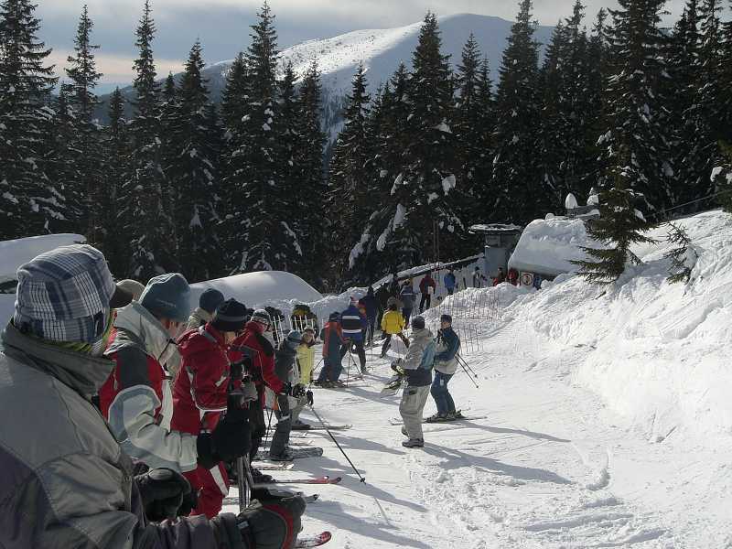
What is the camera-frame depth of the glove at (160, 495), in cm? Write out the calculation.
Opposite edges: (140, 494), (191, 494)
Actual span parallel to the image plane ≈ 14.1 cm
Span in pixels = 191 - 140 = 51 px
Focal length ≈ 800 px
Depth = focal length * actual span / span in pixels = 800 * 14.1 / 51 = 221.2 cm
